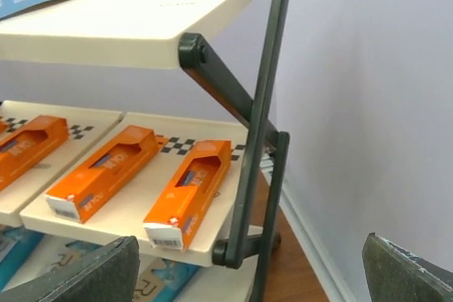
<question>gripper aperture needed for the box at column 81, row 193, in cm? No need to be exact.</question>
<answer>5 cm</answer>
